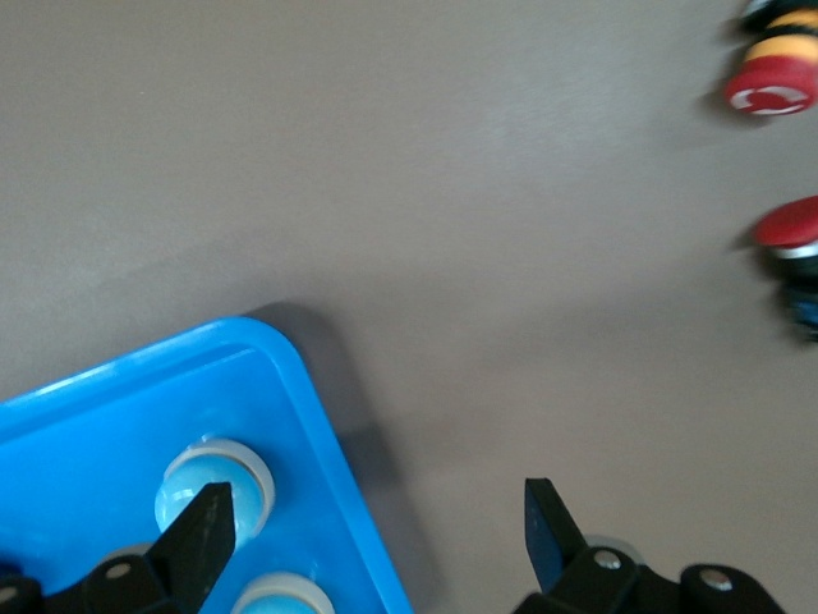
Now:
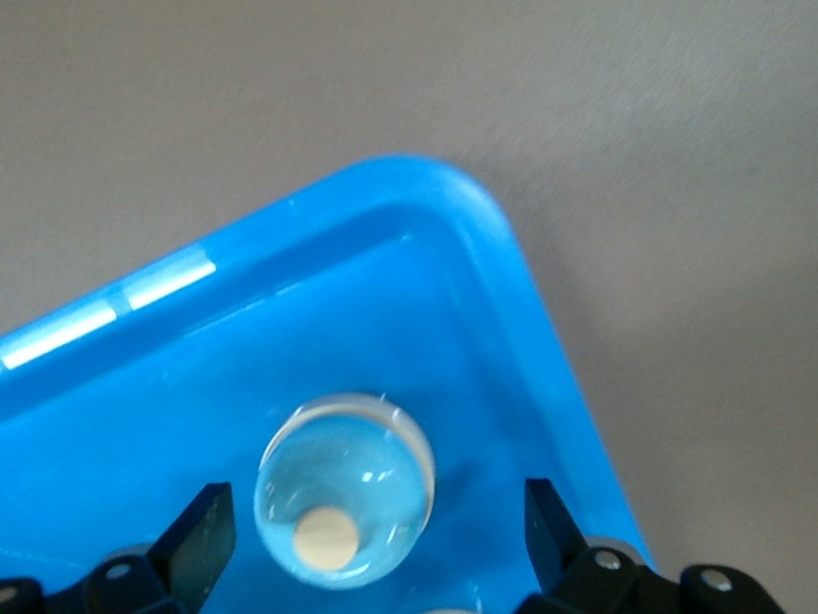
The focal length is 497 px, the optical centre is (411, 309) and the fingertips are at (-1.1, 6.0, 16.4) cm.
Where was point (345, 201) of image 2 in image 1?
[206, 343]
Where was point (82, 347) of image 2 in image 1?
[46, 411]
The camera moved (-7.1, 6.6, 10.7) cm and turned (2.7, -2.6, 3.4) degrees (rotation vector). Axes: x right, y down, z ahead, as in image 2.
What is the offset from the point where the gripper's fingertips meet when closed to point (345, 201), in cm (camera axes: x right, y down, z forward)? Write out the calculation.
Same point in image 1: (206, 343)
Lens distortion: small
Corrected for the turn = (206, 343) rotated by (-2.7, 2.6, -3.4) degrees = (234, 377)
Shift in y = 377 - 201 = 176 px
Pixels from centre = 377 - 309 = 68 px
Depth = (focal length · move down - pixels from centre · move ahead) / shift = (497 · 6.6 - 68 · 10.7) / 176 = (3280.2 - 727.6) / 176 = 2552.6 / 176 = 14.5 cm
Right of the camera = (x - centre x) · depth / focal length = (345 - 411) · 14.5 / 497 = -1.9 cm
Down from the camera = (y - centre y) · depth / focal length = (201 - 309) · 14.5 / 497 = -3.2 cm
From the fingertips = (right, down, depth) - fingertips = (-1.9, -3.2, 14.5) - (-1.1, 6.0, 16.4) = (-0.8, -9.2, -1.9) cm
Between the fingers? no
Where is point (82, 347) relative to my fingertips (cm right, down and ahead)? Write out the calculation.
Same point in image 1: (46, 411)
Lens distortion: small
Corrected for the turn = (46, 411) rotated by (-2.7, 2.6, -3.4) degrees = (83, 453)
Shift in y = 453 - 347 = 106 px
Pixels from centre = 453 - 309 = 144 px
Depth = (focal length · move down - pixels from centre · move ahead) / shift = (497 · 6.6 - 144 · 10.7) / 106 = (3280.2 - 1540.8) / 106 = 1739.4 / 106 = 16.4 cm
Right of the camera ≈ -11.0 cm
Down from the camera ≈ 1.3 cm
From the fingertips = (right, down, depth) - fingertips = (-11.0, 1.3, 16.4) - (-1.1, 6.0, 16.4) = (-9.9, -4.7, 0.0) cm
Between the fingers? no
